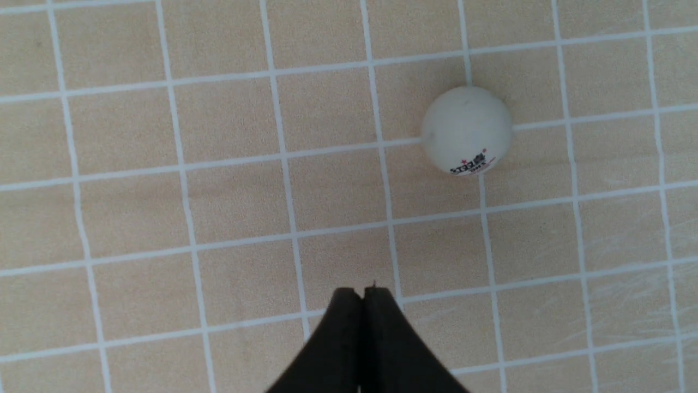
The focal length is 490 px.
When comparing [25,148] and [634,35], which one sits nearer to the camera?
[25,148]

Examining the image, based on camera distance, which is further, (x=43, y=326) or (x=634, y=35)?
(x=634, y=35)

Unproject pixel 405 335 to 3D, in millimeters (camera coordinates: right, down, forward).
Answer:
(10, 25, 91)

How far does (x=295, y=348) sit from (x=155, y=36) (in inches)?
6.36

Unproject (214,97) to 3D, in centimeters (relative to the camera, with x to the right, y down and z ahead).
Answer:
(-6.4, -4.9, 23.2)

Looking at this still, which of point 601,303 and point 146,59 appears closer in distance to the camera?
point 146,59

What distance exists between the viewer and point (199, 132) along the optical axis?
232mm

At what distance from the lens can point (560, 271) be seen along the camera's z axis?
25.2 cm

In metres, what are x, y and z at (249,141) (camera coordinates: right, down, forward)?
(-0.048, -0.029, 0.234)

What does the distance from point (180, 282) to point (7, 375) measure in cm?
8.9

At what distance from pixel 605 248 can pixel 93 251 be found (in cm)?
25.1

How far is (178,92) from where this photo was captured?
0.756 ft

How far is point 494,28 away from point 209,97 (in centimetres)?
14.3

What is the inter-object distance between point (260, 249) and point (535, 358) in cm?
15.0

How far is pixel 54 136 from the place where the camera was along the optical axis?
0.226 meters

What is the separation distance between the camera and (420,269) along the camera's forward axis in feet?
0.803

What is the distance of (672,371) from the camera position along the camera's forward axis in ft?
0.855

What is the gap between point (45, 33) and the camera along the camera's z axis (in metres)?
0.224

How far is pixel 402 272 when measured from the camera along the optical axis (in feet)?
0.800

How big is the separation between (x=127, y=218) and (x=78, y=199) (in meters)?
0.023

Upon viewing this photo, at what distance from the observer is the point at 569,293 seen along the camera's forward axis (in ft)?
0.830
